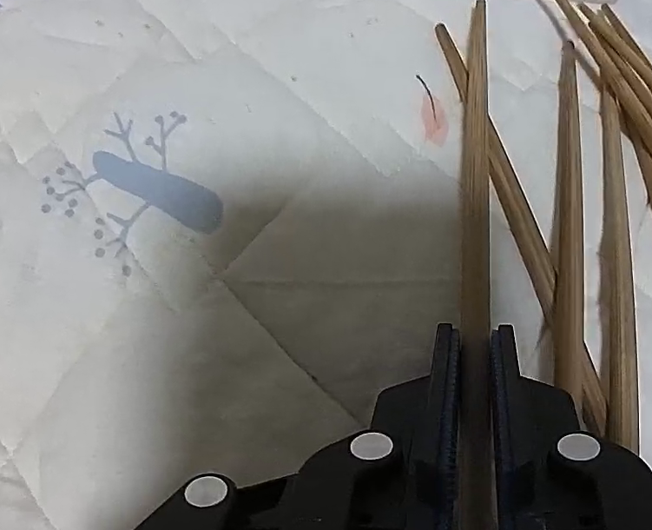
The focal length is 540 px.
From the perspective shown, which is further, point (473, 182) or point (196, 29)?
point (196, 29)

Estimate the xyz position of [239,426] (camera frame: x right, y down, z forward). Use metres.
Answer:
(-0.022, 0.038, 0.123)

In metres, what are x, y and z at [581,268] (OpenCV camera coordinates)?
(0.075, 0.002, 0.146)

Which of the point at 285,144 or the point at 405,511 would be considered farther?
the point at 285,144

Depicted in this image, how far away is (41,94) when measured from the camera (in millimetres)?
165

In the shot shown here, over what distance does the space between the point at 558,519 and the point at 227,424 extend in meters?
0.080

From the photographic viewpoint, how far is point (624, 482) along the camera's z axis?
6.2 centimetres

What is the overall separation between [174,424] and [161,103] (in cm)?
10.2

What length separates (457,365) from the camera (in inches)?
4.17

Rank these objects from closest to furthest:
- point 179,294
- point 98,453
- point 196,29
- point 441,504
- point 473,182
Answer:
point 441,504
point 98,453
point 179,294
point 473,182
point 196,29

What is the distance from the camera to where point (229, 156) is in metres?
0.160

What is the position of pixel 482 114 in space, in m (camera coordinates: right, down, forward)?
(0.053, -0.052, 0.174)

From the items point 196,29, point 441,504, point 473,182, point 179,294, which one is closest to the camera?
point 441,504

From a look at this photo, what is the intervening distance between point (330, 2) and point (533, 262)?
5.35 inches

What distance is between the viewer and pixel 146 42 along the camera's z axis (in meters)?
0.181

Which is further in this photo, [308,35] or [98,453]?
[308,35]

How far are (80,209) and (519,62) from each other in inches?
6.87

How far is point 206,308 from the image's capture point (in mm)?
136

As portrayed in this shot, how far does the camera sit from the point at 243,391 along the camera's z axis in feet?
0.416

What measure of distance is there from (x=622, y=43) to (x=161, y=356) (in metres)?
0.228

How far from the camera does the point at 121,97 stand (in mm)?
167

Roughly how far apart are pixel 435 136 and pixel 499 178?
26 millimetres

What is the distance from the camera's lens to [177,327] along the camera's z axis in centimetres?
13.3
